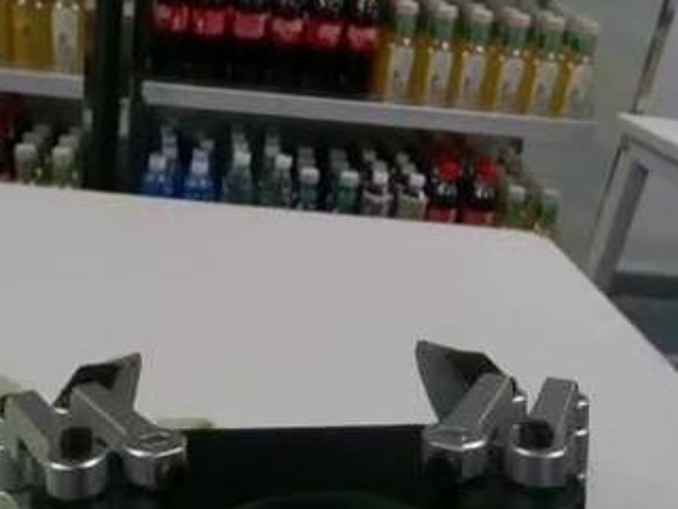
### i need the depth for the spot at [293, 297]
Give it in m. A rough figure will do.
0.5 m

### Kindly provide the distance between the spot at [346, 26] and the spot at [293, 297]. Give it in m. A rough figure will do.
0.9 m

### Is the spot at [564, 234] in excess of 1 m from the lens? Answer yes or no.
Yes

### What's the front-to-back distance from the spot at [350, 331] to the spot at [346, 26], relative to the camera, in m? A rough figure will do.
0.8 m

